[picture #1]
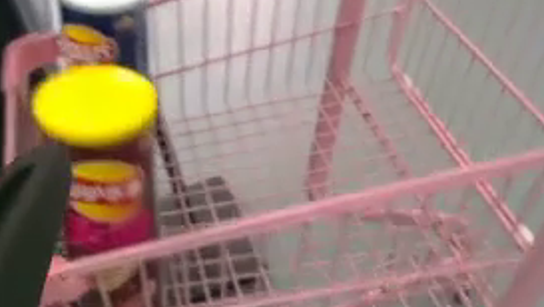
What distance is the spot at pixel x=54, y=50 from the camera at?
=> 0.633 m
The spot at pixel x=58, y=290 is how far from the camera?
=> 0.399 m
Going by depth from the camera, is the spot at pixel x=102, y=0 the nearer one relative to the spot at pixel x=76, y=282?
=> no
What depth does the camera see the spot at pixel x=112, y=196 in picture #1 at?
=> 0.375 m
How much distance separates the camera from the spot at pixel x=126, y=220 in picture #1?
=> 0.393 m
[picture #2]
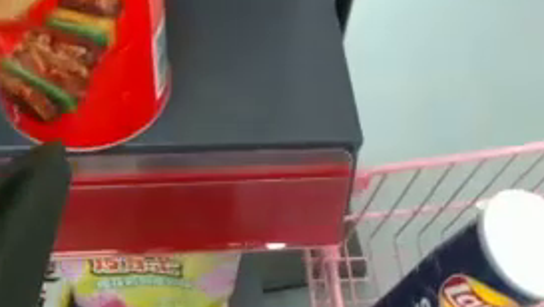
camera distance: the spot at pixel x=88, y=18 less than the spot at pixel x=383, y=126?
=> yes
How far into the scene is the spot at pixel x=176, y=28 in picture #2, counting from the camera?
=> 0.282 m
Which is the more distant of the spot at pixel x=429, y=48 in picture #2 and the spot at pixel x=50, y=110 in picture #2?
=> the spot at pixel x=429, y=48 in picture #2
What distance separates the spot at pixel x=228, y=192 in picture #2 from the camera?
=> 0.251 m
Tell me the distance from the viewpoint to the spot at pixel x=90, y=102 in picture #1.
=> 0.355 m
